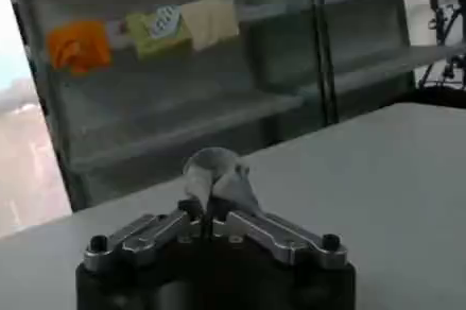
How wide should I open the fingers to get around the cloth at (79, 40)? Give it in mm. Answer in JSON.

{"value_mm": 181}

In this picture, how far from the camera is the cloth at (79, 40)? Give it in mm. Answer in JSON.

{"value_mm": 1078}

